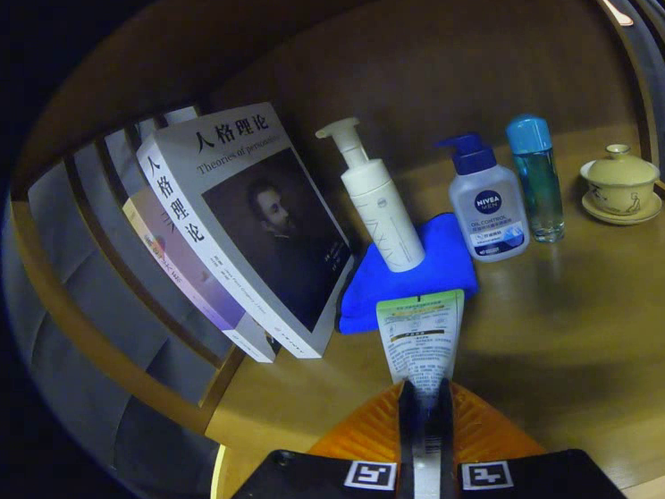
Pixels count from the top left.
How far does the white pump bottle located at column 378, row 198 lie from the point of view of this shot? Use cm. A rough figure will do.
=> 26
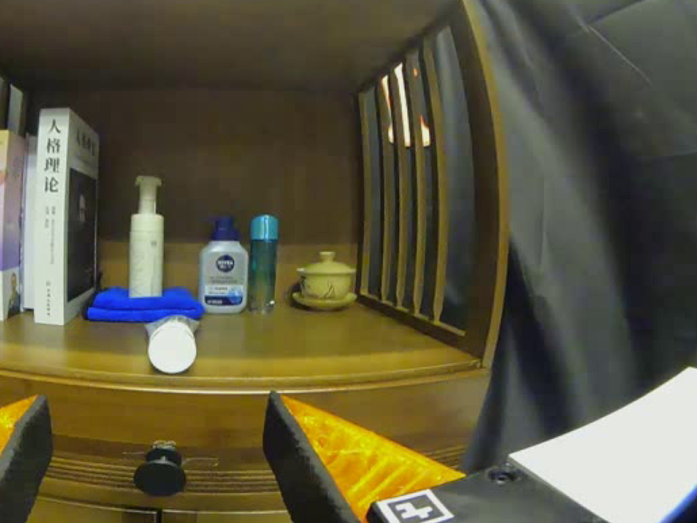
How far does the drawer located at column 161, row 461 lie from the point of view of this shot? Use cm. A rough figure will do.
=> 26
